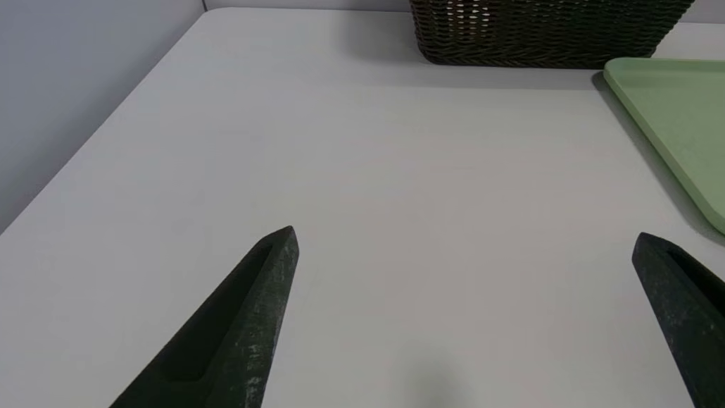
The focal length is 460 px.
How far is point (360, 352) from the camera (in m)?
0.213
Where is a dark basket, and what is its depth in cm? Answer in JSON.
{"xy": [569, 34], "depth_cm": 42.4}
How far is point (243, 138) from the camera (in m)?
0.339
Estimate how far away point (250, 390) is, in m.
0.087
